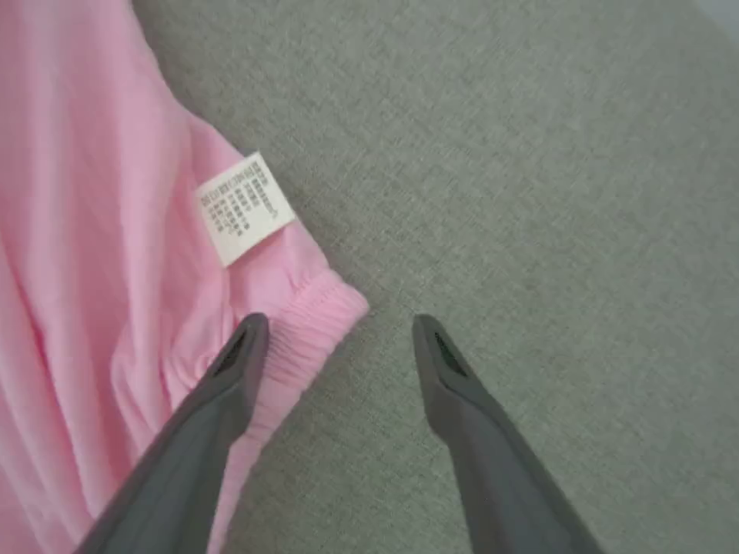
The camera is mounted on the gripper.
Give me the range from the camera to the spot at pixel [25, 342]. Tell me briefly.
About 10.0 cm from the camera.
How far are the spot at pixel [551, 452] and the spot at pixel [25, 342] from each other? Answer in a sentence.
It's about 17.8 cm.
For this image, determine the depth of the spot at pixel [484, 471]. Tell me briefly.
Depth: 6.5 cm.
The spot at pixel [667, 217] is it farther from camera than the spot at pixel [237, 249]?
yes
